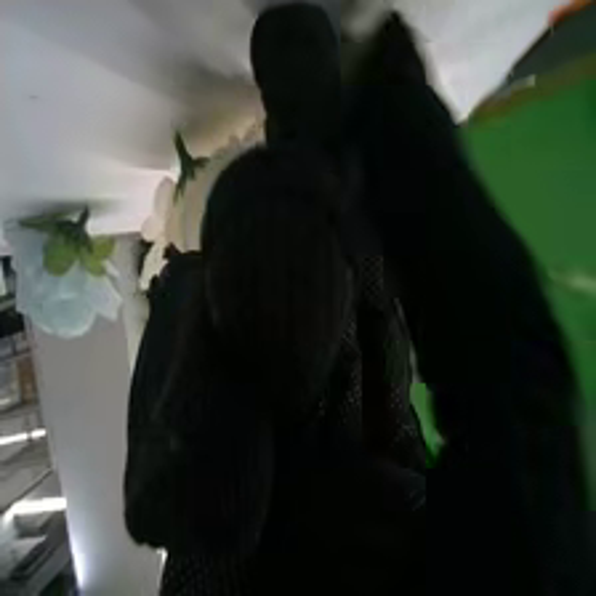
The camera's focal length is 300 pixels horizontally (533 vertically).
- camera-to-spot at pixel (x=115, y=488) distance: 9.4 feet
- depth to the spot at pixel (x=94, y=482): 9.5 feet
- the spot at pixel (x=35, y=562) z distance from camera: 10.4 feet
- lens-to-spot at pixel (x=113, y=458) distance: 9.3 feet
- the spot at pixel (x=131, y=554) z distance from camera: 9.4 feet
